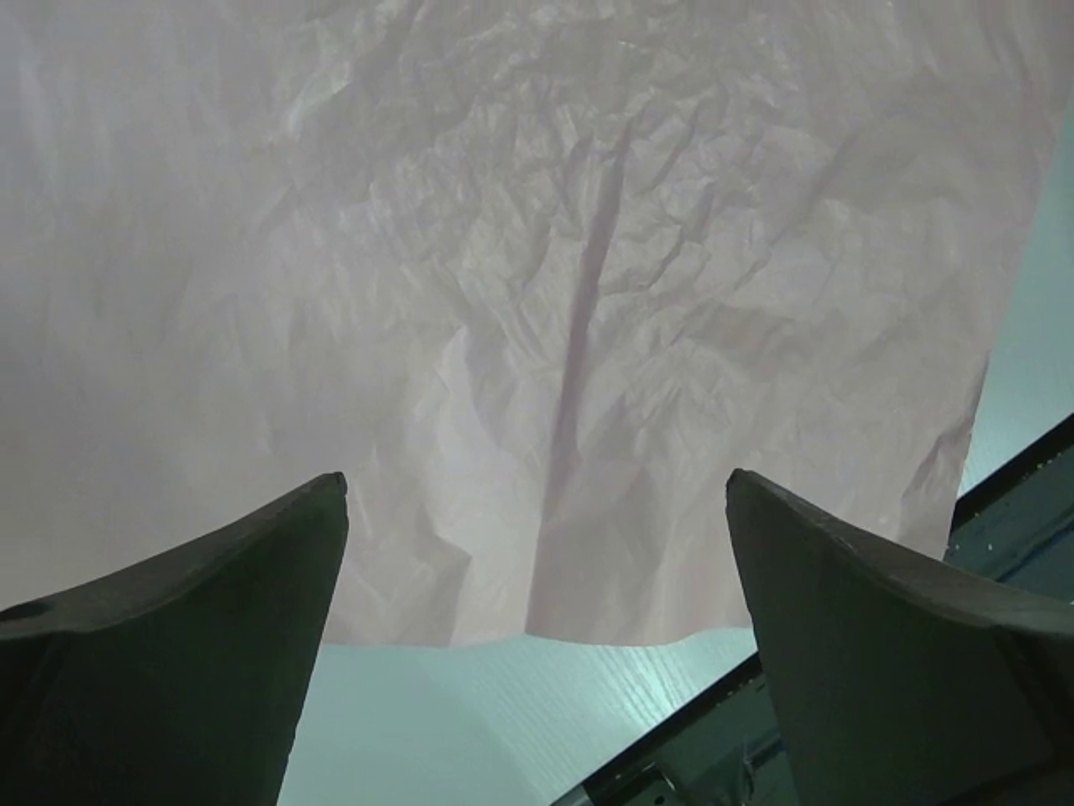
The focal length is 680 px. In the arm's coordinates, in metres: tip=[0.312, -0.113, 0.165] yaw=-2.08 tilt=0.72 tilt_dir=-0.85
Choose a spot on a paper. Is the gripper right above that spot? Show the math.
Paper: pixel (531, 267)
Where the gripper would land: (409, 364)
Offset right in the image ≈ 0.053 m
Offset up in the image ≈ 0.039 m
Image right, in the arm's axes = (cos(yaw), sin(yaw)) = (cos(-2.08), sin(-2.08)) = (-0.487, -0.873)
Image up, in the arm's axes = (-sin(yaw), cos(yaw)) = (0.873, -0.487)
Move = offset right * image right + offset up * image up = 0.053 * (-0.487, -0.873) + 0.039 * (0.873, -0.487) = (0.008, -0.065) m
New position = tip + move = (0.312, -0.113) + (0.008, -0.065) = (0.320, -0.178) m
Length of the move = sqrt(0.008^2 + (-0.065)^2) = 0.065 m
Lined up (within 0.02 m)? 0.065 >= 0.02, so no
